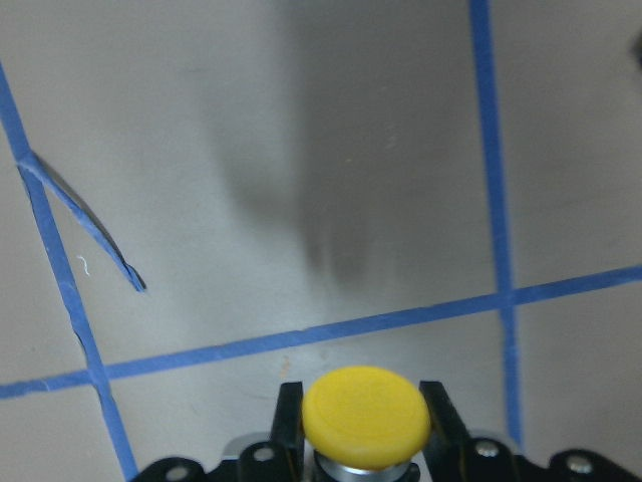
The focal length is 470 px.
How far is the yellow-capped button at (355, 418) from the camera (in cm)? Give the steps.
Physical size: about 3.8 cm
Edge pixels: (302, 418), (429, 418)
Size in pixels = 429 - 302 = 127 px
Depth = focal length * physical size / size in pixels = 470 * 3.8 / 127 = 14.1 cm
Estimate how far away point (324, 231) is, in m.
0.256
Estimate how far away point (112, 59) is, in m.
0.229
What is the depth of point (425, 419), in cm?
13.6
